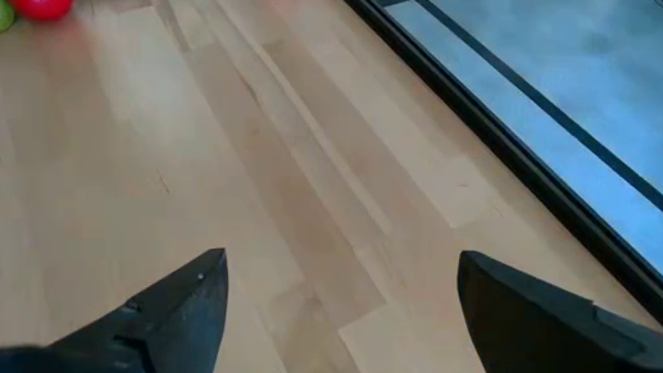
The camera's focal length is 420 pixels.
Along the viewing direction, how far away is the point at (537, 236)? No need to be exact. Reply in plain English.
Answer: The distance between the lens and the point at (537, 236) is 39 centimetres.
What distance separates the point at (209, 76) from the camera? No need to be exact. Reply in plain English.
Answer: The distance from the camera to the point at (209, 76) is 47 centimetres.
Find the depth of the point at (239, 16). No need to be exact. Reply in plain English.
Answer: From where the picture was taken, the point at (239, 16) is about 54 centimetres away.
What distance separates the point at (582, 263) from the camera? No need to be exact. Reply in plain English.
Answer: In camera coordinates, the point at (582, 263) has a depth of 38 centimetres.
